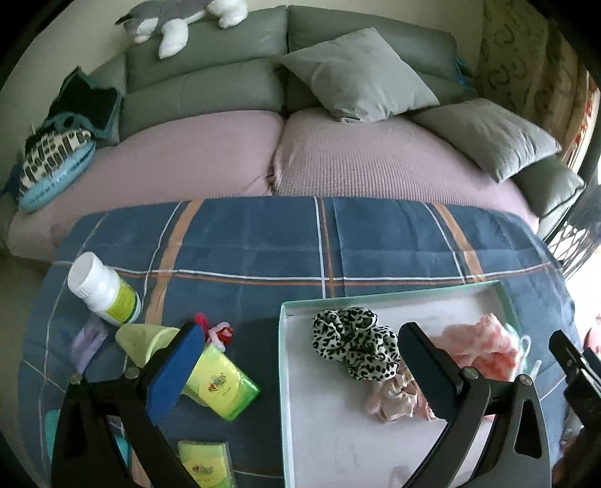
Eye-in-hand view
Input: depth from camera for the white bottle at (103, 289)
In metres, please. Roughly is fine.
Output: 0.18 m from the camera.
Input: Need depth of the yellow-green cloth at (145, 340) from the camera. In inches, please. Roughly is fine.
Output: I'd estimate 7 in.
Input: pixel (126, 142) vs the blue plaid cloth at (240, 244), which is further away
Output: Pixel (126, 142).
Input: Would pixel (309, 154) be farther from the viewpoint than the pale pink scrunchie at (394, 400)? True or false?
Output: true
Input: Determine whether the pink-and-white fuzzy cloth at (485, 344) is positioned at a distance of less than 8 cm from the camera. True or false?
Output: false
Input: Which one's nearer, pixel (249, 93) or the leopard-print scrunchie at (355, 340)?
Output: The leopard-print scrunchie at (355, 340) is nearer the lens.
